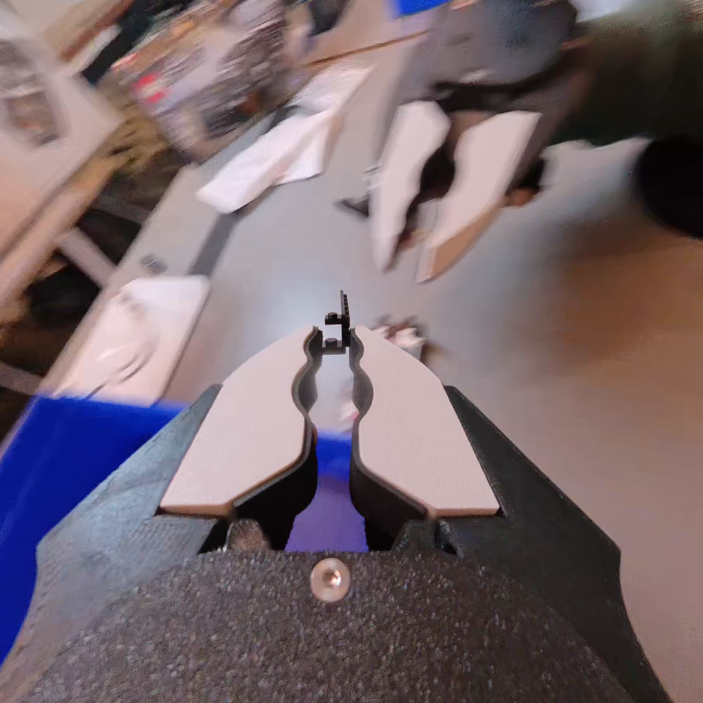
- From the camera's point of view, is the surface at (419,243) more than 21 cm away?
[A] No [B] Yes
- [B]
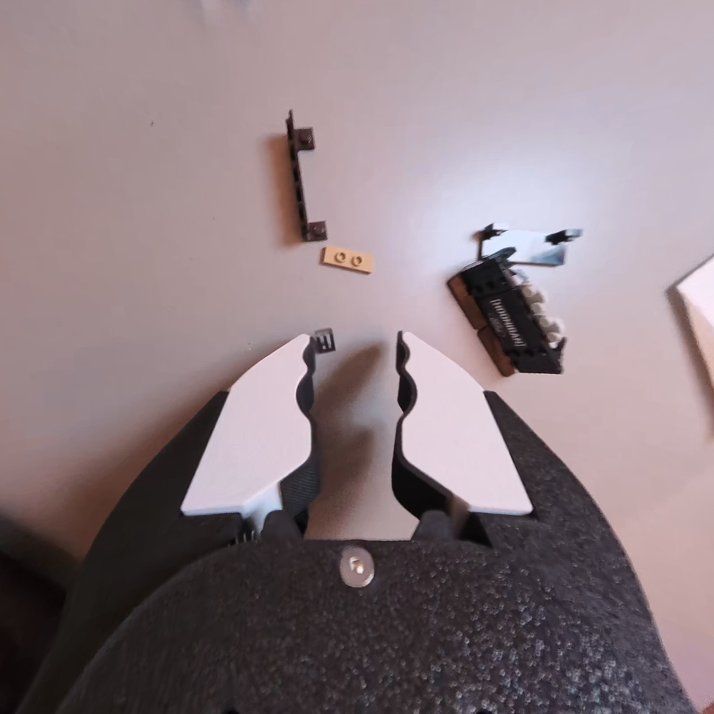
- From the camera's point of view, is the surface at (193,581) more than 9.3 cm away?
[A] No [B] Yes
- [A]
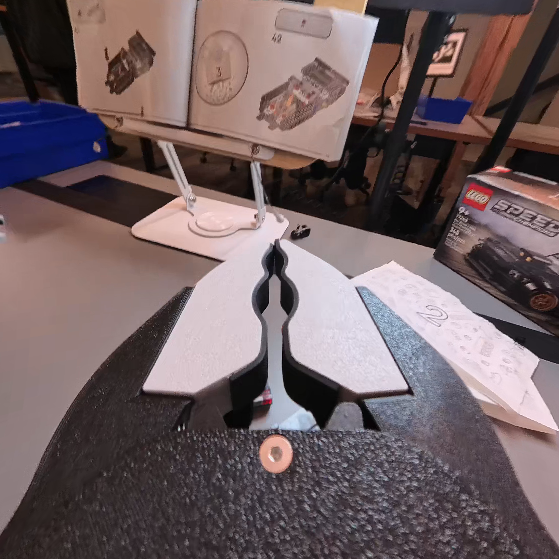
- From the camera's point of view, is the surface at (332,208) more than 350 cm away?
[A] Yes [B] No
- [B]
